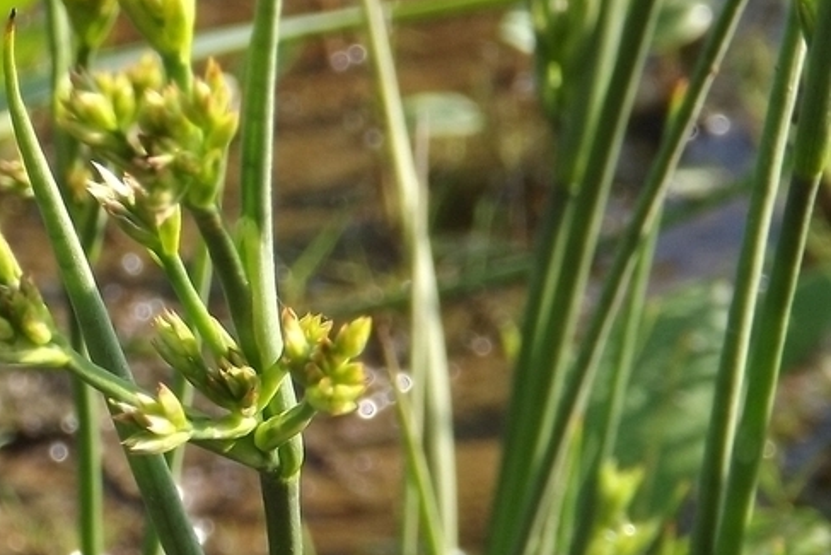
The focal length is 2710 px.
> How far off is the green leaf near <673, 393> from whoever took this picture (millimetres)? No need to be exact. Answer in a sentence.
The green leaf near <673, 393> appears at a camera distance of 234 mm.
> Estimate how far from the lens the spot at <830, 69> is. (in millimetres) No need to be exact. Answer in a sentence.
From the viewpoint of this photo, the spot at <830, 69> is 135 mm away.
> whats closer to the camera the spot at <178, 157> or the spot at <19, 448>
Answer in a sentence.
Depth-wise, of the spot at <178, 157> and the spot at <19, 448>, the nearer is the spot at <178, 157>.
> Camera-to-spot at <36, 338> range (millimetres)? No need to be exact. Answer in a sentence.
The estimated depth of the spot at <36, 338> from the camera is 130 mm.
